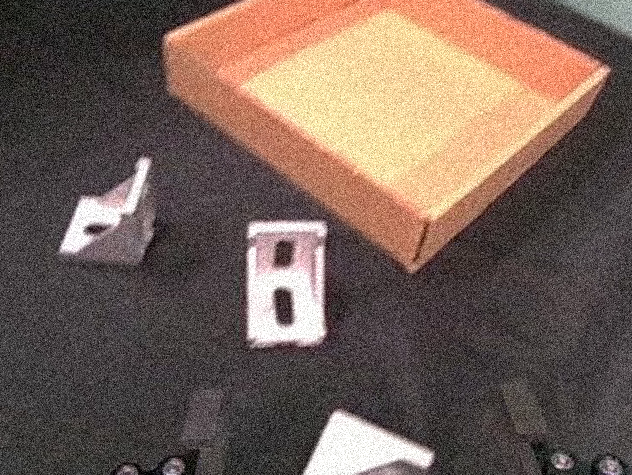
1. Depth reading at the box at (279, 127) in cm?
36.1 centimetres
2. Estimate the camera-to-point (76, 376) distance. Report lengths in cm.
29.2 centimetres
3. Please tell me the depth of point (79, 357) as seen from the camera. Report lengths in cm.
29.8 centimetres
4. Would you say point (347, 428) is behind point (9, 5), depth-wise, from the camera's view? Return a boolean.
false
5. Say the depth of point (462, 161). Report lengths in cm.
40.8 centimetres
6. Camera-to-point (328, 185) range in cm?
35.8 centimetres
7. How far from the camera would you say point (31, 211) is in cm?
34.6 centimetres
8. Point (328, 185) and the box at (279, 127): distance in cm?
4.2 centimetres
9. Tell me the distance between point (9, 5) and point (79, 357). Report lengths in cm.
29.4 centimetres
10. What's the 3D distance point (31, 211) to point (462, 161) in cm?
24.6 centimetres
